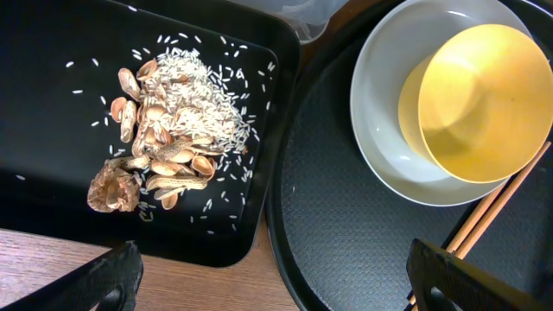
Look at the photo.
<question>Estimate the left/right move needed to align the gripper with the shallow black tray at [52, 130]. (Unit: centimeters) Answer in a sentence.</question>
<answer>For the fingers to line up with the shallow black tray at [52, 130], the hand should shift 17.7 centimeters left.</answer>
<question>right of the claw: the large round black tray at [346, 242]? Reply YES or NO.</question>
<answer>YES</answer>
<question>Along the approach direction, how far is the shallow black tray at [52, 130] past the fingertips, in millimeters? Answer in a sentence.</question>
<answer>Only counting the approach direction, the shallow black tray at [52, 130] is forward of the fingertip plane by 135 millimeters.</answer>
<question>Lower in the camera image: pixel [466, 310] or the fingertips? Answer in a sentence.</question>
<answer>Pixel [466, 310] is lower in the camera image.</answer>
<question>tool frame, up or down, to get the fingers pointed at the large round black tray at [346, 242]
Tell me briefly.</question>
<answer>Move the gripper down.</answer>
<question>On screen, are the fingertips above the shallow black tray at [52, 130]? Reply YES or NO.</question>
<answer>NO.</answer>
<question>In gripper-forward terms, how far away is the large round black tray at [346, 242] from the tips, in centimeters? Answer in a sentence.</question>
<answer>Depth-wise, along the approach, the large round black tray at [346, 242] lies in front of the fingers by 13.0 centimeters.</answer>
